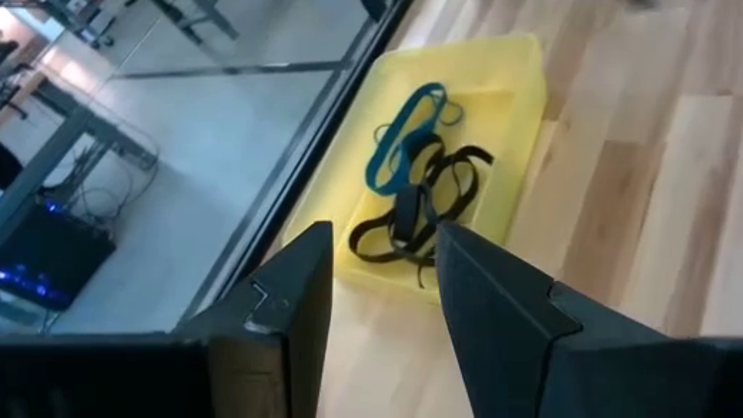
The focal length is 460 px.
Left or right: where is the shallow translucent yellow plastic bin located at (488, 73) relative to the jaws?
Right
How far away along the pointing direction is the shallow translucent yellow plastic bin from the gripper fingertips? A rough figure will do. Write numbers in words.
Thirty-nine centimetres
